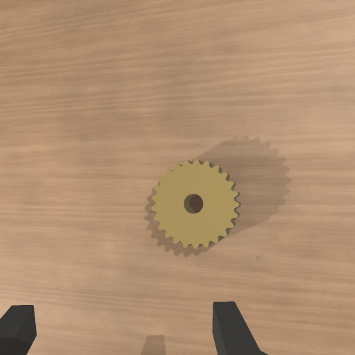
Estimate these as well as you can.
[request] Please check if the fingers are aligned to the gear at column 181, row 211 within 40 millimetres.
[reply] yes
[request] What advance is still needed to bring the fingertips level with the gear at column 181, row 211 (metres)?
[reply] 0.076
